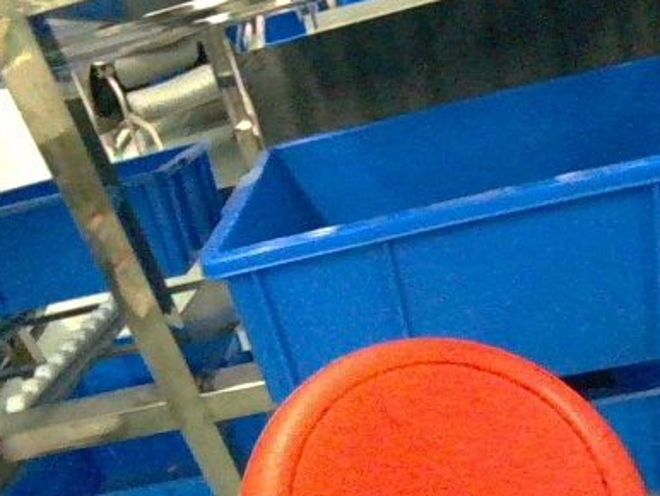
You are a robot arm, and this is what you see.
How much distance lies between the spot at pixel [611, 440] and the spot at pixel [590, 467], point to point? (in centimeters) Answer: 0.4
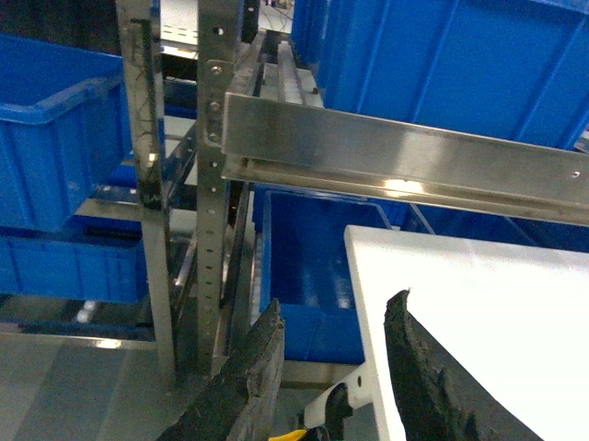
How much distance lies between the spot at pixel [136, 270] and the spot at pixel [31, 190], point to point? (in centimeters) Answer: 45.6
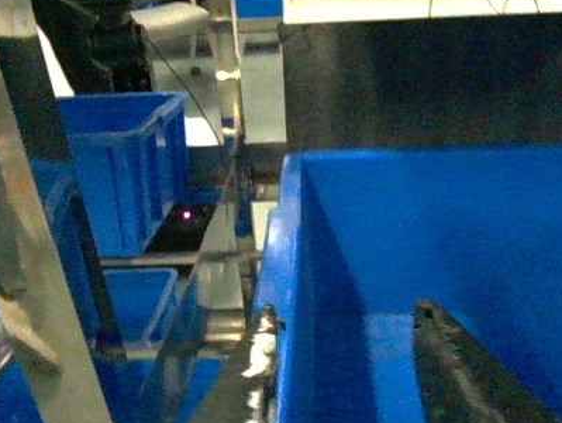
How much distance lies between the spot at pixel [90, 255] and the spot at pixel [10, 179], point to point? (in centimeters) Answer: 6.8
